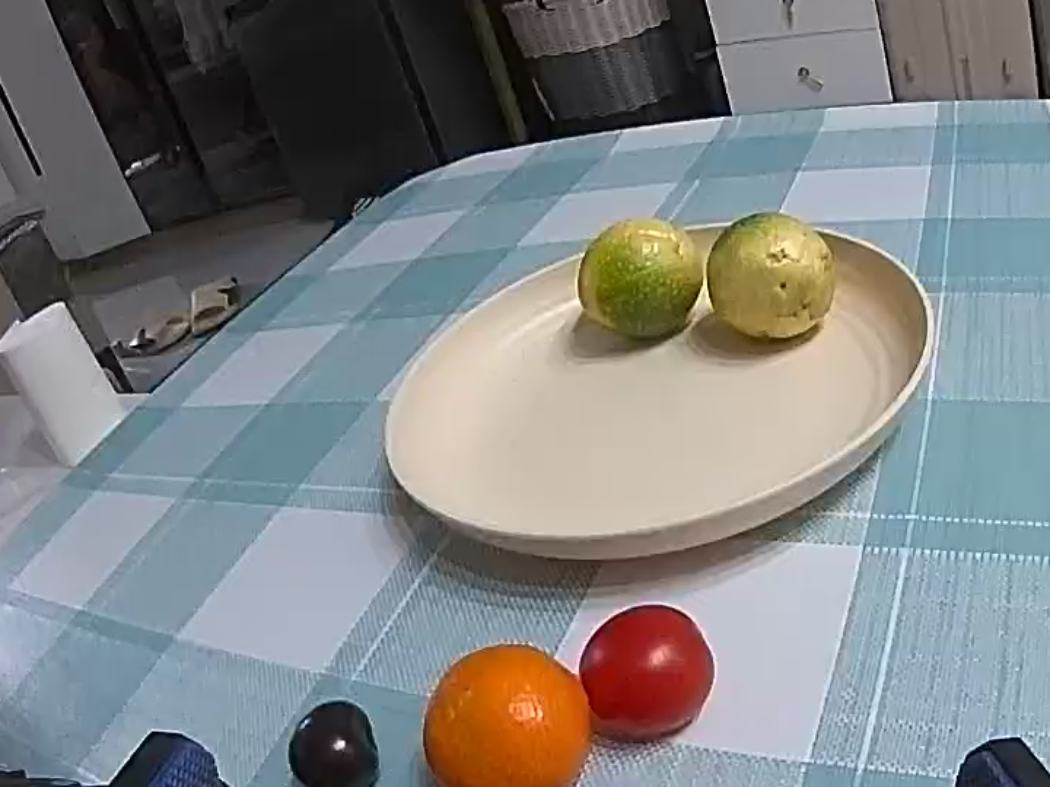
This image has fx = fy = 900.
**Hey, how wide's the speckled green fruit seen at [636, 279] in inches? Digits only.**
1.8

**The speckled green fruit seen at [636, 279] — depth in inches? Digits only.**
13.1

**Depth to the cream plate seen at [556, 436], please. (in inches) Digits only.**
12.8

